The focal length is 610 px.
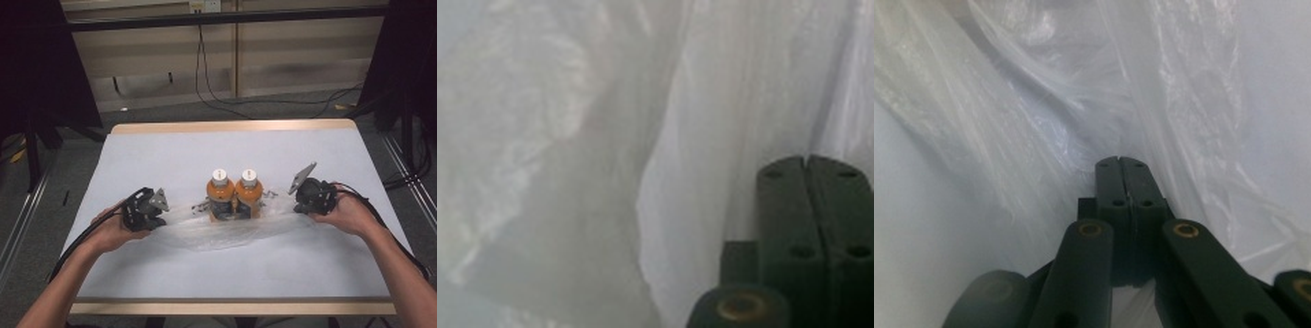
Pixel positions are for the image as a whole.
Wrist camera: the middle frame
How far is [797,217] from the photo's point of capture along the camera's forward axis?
0.294 feet

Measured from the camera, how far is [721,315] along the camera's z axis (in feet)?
0.230

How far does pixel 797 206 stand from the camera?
9.3cm

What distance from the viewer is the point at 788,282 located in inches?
3.08

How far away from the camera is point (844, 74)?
129 millimetres
